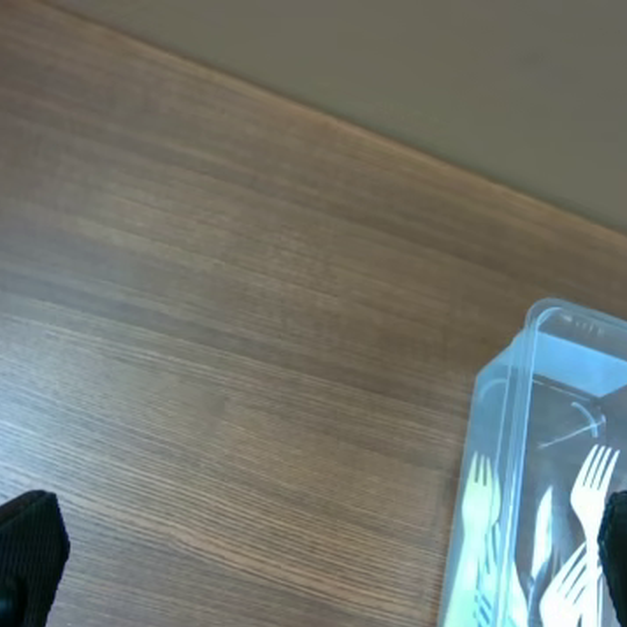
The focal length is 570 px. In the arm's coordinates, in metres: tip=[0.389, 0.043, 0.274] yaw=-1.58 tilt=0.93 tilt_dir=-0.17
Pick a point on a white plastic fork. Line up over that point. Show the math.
White plastic fork: at (592, 482)
Where the gripper would land: (234, 573)
Gap right in the picture ≈ 0.258 m
Gap up in the picture ≈ 0.065 m
Picture right, in the arm's axes = (cos(yaw), sin(yaw)) = (cos(-1.58), sin(-1.58)) = (-0.009, -1.000)
Picture up, in the arm's axes = (-sin(yaw), cos(yaw)) = (1.000, -0.009)
Move = gap right × picture right + gap up × picture up = 0.258 × (-0.009, -1.000) + 0.065 × (1.000, -0.009) = (0.063, -0.259) m
Goal = tip + move = (0.389, 0.043) + (0.063, -0.259) = (0.452, -0.216) m
Length of the move = √(0.063² + (-0.259)²) = 0.267 m
Lined up to begin with (within 0.02 m)? 0.267 ≥ 0.02, so no
